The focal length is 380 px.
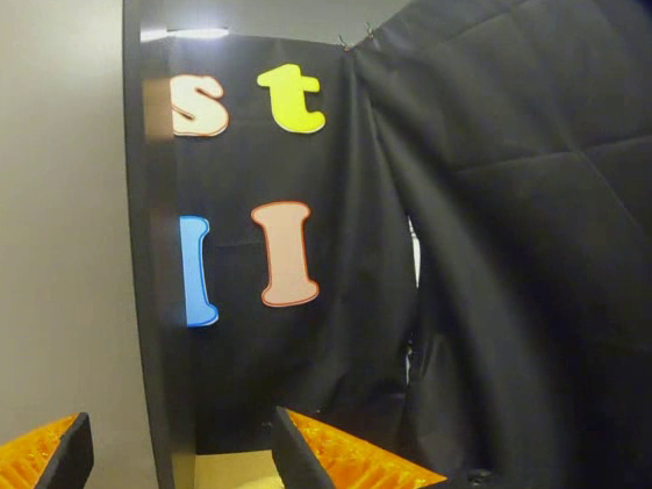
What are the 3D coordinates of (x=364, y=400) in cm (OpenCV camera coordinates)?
(14.6, 49.6, 99.6)

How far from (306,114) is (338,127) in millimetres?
117

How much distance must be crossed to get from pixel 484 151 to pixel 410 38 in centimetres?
47.9

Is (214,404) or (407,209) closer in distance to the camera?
(214,404)

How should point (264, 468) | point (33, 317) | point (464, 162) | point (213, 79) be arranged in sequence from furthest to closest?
1. point (213, 79)
2. point (464, 162)
3. point (264, 468)
4. point (33, 317)

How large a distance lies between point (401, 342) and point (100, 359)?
0.89 meters

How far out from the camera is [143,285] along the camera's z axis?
249mm

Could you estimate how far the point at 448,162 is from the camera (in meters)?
0.88

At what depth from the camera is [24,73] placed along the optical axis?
204mm

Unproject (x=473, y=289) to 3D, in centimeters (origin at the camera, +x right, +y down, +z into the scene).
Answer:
(35.9, 10.8, 81.6)

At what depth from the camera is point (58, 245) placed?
0.22 m

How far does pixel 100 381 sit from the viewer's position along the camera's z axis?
0.23 meters

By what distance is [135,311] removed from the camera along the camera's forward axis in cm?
24.6

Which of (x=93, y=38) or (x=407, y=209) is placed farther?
(x=407, y=209)

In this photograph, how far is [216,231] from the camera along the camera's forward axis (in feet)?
3.09

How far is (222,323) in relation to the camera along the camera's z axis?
90.3 centimetres

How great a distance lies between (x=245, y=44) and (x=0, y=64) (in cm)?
107.0

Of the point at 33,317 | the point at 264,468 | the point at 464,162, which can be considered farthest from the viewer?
the point at 464,162

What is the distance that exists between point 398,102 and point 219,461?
1152 millimetres

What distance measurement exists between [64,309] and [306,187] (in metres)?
0.91

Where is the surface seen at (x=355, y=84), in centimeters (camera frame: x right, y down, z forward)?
(15.3, -62.9, 120.9)

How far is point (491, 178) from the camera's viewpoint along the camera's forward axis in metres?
0.75

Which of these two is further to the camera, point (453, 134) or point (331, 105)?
point (331, 105)
